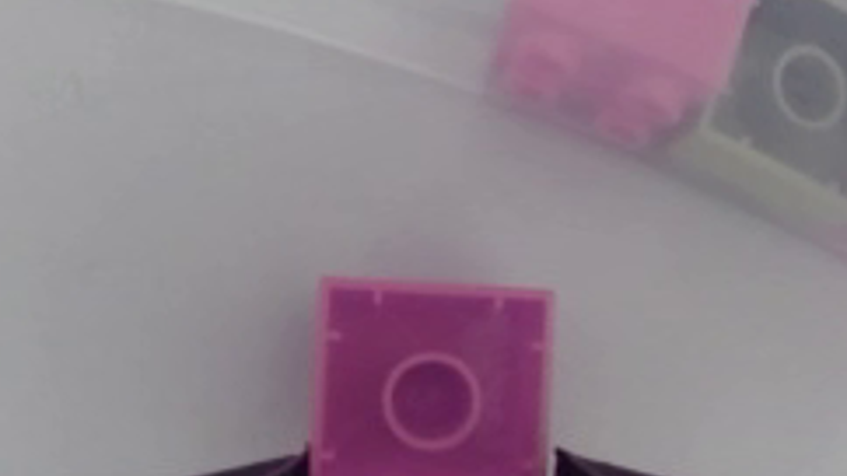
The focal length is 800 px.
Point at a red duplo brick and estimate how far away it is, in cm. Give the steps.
Pixel: (432, 397)
Opposite edges: (317, 395), (548, 406)
Apparent size = √((548 − 317)² + (406 − 395)²) = 231 px
True size ≈ 3.8 cm
Depth = focal length × true size ÷ apparent size = 800 × 3.8 ÷ 231 = 13.2 cm
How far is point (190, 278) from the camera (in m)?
0.125
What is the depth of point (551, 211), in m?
0.130
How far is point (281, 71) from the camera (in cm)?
13.0
